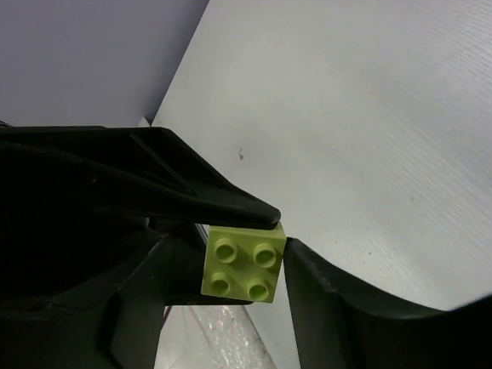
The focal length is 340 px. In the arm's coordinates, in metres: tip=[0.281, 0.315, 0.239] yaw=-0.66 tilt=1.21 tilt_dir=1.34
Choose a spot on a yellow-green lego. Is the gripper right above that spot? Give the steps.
Yellow-green lego: pixel (243, 263)
Where the gripper would land: (226, 243)
Error right in the picture ≈ 0.013 m
Error up in the picture ≈ -0.008 m
Picture right, in the arm's axes = (cos(yaw), sin(yaw)) = (cos(-0.66), sin(-0.66)) = (0.790, -0.613)
Picture up, in the arm's axes = (-sin(yaw), cos(yaw)) = (0.613, 0.790)
Move = error right × picture right + error up × picture up = 0.013 × (0.790, -0.613) + (-0.008) × (0.613, 0.790) = (0.005, -0.014) m
Goal = tip + move = (0.281, 0.315) + (0.005, -0.014) = (0.286, 0.301) m
Length of the move = √(0.005² + (-0.014)²) = 0.015 m
Lined up (within 0.02 m)? 0.015 < 0.02, so yes
